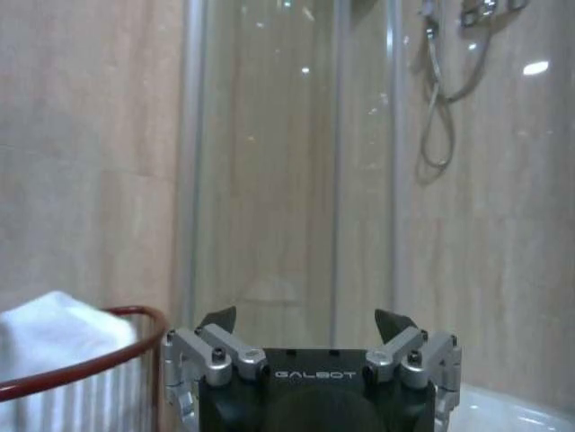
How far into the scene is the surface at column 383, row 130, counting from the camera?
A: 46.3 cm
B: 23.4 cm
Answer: A
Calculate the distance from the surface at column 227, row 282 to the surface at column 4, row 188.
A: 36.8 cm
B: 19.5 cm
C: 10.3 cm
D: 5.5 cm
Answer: A
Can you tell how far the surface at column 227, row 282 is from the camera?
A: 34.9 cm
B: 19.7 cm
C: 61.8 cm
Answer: C
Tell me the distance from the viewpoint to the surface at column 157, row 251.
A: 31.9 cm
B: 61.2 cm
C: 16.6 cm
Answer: B
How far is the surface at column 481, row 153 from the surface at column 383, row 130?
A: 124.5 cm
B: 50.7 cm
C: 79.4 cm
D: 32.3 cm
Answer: C
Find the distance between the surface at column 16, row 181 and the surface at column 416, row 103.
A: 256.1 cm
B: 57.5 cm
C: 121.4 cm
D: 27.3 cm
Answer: C
